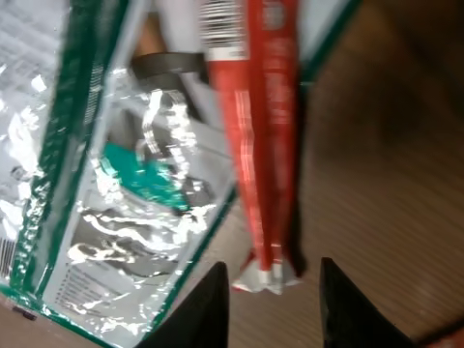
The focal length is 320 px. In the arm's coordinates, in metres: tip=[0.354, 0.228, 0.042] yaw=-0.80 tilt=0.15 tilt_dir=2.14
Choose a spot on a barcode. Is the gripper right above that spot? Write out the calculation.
Barcode: at (223, 20)
Going straight down, the gripper lands at: (281, 221)
Offset right in the image ≈ -0.020 m
Offset up in the image ≈ 0.075 m
Image right, in the arm's axes = (cos(yaw), sin(yaw)) = (cos(-0.80), sin(-0.80)) = (0.697, -0.717)
Image up, in the arm's axes = (-sin(yaw), cos(yaw)) = (0.717, 0.697)
Move = offset right × image right + offset up × image up = -0.020 × (0.697, -0.717) + 0.075 × (0.717, 0.697) = (0.040, 0.067) m
New position = tip + move = (0.354, 0.228) + (0.040, 0.067) = (0.394, 0.295) m
Length of the move = √(0.040² + 0.067²) = 0.078 m
Lined up (within 0.02 m)? 0.078 ≥ 0.02, so no
